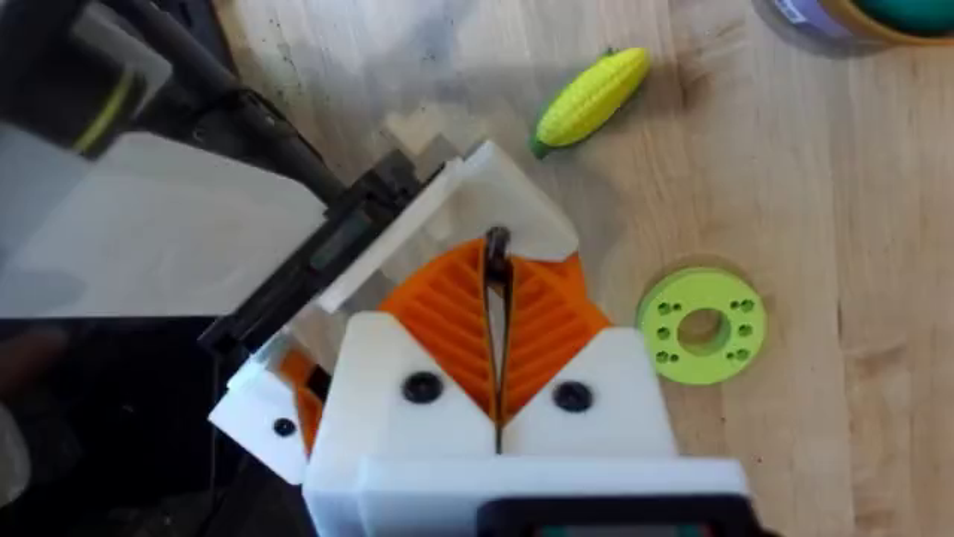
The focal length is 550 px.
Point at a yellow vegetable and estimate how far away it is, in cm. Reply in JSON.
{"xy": [598, 91], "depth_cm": 33.8}
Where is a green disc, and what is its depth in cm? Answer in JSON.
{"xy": [696, 360], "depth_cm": 39.9}
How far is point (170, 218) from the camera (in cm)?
15.2
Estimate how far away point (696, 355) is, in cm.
39.9
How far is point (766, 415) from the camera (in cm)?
43.0
